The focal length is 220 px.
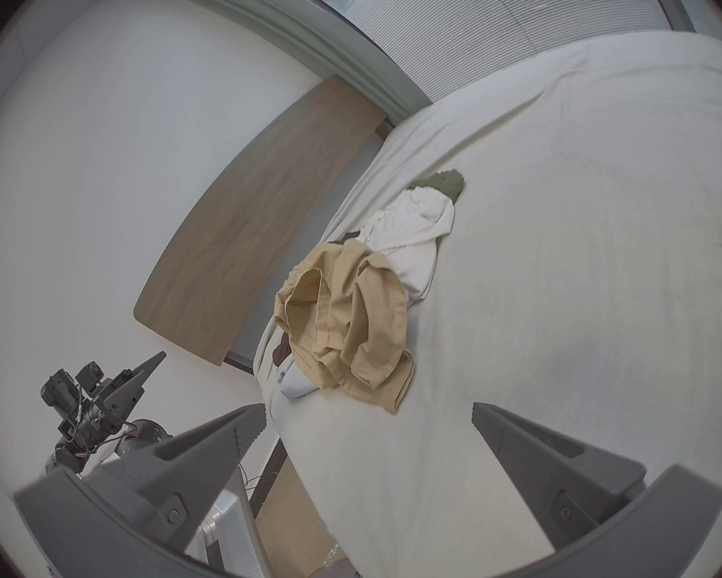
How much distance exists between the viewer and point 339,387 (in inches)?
13.58

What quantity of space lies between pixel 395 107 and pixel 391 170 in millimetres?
641

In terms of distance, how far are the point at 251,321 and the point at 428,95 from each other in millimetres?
1398

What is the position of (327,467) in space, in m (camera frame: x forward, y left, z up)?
(0.268, 0.051, -0.261)

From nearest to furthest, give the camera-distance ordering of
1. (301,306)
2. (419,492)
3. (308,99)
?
1. (419,492)
2. (301,306)
3. (308,99)

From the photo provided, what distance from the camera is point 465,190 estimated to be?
363 millimetres

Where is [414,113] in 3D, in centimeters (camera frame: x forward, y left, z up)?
(98.8, -27.9, 94.1)

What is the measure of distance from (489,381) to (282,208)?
901 millimetres

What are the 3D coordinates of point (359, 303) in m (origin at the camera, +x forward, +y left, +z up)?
(0.286, 0.003, -0.018)

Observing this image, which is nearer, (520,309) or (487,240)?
(520,309)

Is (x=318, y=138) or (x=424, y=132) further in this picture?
(x=318, y=138)

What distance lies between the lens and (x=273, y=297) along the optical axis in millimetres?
859

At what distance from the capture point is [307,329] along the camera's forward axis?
1.356 ft

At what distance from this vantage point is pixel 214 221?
0.731 meters

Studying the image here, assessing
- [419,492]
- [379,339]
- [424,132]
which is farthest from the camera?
[424,132]

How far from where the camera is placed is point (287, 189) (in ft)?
2.814

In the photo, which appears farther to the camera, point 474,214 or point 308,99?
point 308,99

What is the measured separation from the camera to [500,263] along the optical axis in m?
0.242

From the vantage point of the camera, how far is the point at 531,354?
168mm

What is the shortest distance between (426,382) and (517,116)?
563mm

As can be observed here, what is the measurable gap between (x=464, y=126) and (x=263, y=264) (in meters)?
0.814

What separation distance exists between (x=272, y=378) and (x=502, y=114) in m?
0.903

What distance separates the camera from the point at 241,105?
30.81 inches
